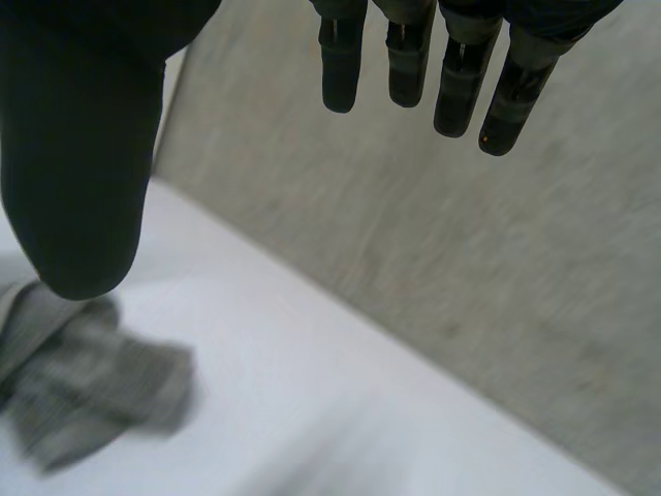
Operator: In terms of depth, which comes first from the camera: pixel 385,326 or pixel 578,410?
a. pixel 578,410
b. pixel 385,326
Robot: a
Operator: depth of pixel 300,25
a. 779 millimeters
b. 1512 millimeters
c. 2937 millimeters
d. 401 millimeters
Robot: a
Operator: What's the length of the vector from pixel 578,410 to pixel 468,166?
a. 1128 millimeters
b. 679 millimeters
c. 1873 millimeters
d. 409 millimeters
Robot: d
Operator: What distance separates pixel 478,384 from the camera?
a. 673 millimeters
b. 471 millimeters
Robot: a
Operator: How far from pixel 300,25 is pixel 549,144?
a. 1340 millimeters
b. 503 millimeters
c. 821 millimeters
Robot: b
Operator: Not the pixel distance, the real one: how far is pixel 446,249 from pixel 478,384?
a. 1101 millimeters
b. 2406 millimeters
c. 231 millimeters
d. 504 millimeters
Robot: c
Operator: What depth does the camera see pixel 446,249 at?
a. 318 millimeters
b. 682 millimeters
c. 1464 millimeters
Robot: b
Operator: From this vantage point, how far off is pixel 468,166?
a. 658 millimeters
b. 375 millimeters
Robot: a
